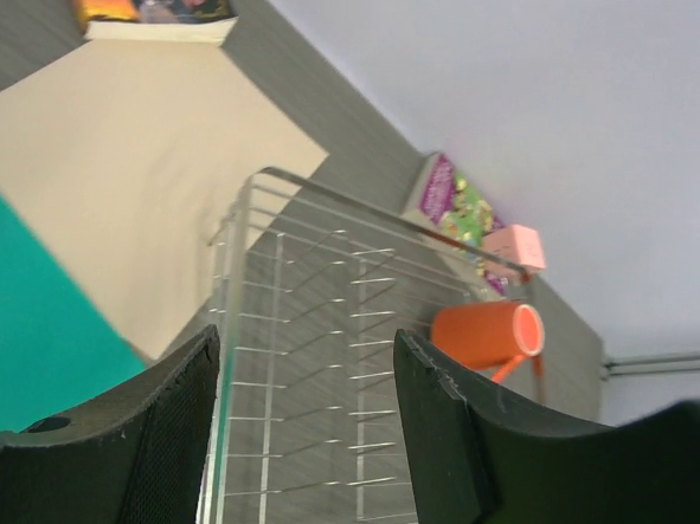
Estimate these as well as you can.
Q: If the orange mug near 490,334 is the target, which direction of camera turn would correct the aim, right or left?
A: right
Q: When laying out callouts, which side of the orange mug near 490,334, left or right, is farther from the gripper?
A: right
